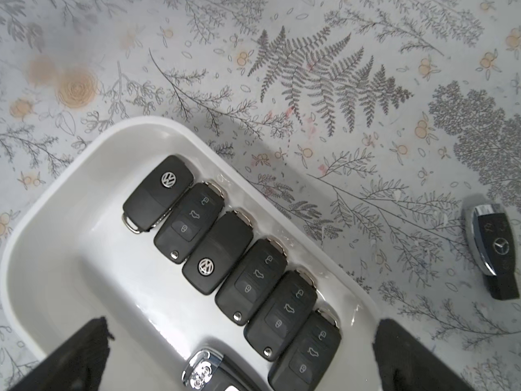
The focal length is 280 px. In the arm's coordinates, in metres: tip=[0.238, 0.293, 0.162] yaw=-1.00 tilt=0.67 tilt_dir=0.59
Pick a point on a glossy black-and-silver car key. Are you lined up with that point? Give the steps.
Glossy black-and-silver car key: at (228, 389)
Going straight down, the gripper lands at: (244, 281)
Offset right in the picture ≈ -0.011 m
Offset up in the picture ≈ -0.075 m
Picture right, in the arm's axes = (cos(yaw), sin(yaw)) = (cos(-1.00), sin(-1.00)) = (0.540, -0.841)
Picture up, in the arm's axes = (-sin(yaw), cos(yaw)) = (0.841, 0.540)
Move = offset right * picture right + offset up * picture up = -0.011 * (0.540, -0.841) + (-0.075) * (0.841, 0.540) = (-0.069, -0.031) m
Target = tip + move = (0.238, 0.293) + (-0.069, -0.031) = (0.169, 0.262) m
Distance to move = sqrt((-0.069)^2 + (-0.031)^2) = 0.076 m
Lined up (within 0.02 m)? 0.076 >= 0.02, so no
